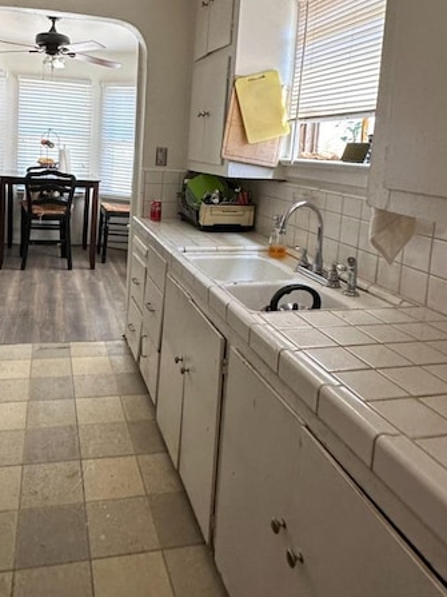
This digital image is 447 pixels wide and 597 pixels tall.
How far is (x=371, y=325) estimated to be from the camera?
4.11 ft

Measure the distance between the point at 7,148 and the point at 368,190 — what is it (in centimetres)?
479

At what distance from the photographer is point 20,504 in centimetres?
168

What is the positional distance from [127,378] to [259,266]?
3.51ft

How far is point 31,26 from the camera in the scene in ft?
11.4

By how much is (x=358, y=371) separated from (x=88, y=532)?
1.14 meters

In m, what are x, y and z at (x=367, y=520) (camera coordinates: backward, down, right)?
(-0.85, 0.32, 0.21)

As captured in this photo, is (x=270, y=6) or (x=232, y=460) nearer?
(x=232, y=460)

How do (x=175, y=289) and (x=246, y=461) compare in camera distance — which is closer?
(x=246, y=461)

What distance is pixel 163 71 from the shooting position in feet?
7.97

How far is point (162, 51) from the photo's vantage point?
2386 millimetres

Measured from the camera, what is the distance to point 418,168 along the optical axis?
1068mm

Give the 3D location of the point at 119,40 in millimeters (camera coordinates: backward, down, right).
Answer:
(-4026, -2643, -1051)

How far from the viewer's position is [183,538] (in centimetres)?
169

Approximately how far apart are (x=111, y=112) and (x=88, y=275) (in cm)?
216

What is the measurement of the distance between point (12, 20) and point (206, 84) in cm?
243

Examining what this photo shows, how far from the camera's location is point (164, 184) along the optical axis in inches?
103

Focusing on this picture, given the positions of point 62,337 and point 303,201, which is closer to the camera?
point 303,201

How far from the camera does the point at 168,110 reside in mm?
2501

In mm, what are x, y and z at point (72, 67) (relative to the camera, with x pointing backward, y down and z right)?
(-4618, -2722, -1767)

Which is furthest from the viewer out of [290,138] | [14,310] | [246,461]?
[14,310]

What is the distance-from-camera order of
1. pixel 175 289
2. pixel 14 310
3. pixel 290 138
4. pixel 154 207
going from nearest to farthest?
pixel 175 289 < pixel 290 138 < pixel 154 207 < pixel 14 310

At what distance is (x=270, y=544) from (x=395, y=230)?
85 centimetres
